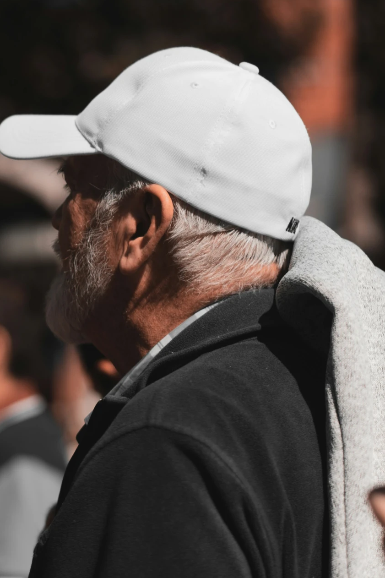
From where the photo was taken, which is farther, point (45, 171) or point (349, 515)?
point (45, 171)

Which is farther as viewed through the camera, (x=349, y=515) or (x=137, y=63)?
(x=137, y=63)

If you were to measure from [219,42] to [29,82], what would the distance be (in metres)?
2.78

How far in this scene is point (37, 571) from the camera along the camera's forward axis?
1301 mm

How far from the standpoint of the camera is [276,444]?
4.24ft

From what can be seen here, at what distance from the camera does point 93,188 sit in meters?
1.62

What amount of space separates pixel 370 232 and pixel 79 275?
9.88 m

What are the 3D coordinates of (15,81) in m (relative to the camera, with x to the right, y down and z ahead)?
(-2.57, -2.98, 15.40)

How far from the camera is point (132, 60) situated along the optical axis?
45.9 feet

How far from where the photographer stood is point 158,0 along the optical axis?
14.9 m

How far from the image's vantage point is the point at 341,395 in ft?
4.21

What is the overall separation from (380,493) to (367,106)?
1032 cm

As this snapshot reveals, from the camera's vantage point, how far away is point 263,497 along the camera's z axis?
124 cm

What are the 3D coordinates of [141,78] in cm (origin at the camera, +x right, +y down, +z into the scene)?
(-8, -31, 159)

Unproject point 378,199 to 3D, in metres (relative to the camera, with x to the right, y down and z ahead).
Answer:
(1.93, -0.92, 10.96)

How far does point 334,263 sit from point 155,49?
13.1 metres

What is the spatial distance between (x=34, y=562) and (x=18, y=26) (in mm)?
15107

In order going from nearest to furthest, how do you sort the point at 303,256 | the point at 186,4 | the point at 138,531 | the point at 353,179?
the point at 138,531 → the point at 303,256 → the point at 353,179 → the point at 186,4

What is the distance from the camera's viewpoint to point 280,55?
16154mm

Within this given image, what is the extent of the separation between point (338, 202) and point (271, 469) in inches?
470

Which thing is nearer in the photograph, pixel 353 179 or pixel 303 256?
pixel 303 256

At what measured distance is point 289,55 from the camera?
16228mm

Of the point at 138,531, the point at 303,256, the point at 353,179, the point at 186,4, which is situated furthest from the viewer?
the point at 186,4
